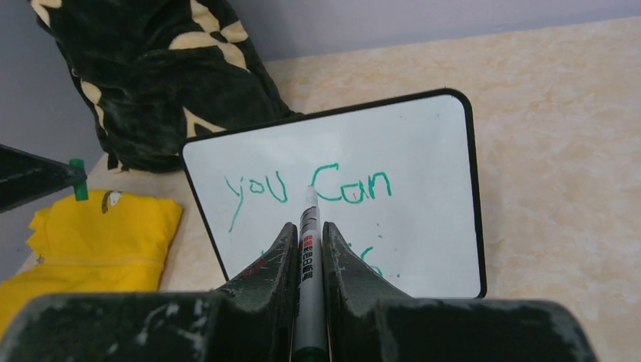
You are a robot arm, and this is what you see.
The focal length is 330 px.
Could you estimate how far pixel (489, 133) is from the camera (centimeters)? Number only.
46.3
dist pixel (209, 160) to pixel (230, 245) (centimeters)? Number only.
10.6
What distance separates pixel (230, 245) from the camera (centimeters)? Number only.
39.4
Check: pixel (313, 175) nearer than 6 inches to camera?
No
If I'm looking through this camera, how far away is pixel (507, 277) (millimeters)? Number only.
354
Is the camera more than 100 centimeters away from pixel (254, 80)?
No
